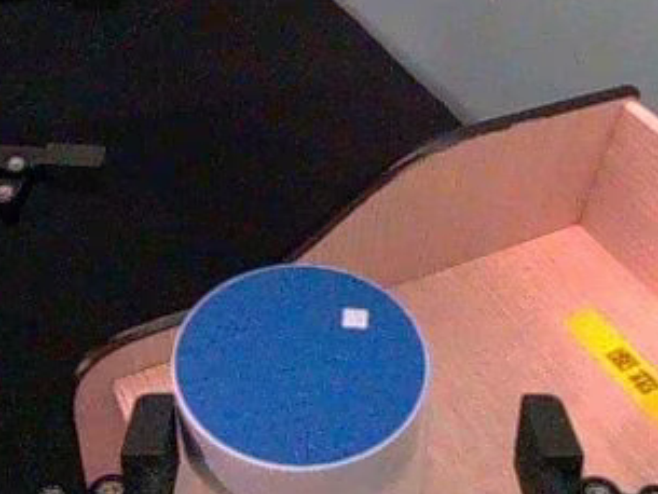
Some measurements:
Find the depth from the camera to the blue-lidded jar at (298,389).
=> 15.4 cm
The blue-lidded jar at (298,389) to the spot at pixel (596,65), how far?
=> 30.0 cm
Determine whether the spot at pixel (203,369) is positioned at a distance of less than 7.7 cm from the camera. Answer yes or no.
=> No
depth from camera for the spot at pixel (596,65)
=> 39.9 cm
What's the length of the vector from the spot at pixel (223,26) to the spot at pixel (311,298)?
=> 42.2 cm
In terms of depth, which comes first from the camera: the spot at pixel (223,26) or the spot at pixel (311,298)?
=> The spot at pixel (311,298)
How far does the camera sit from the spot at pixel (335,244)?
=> 24.9 cm
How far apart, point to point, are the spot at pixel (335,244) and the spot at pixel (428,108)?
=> 27.2 cm
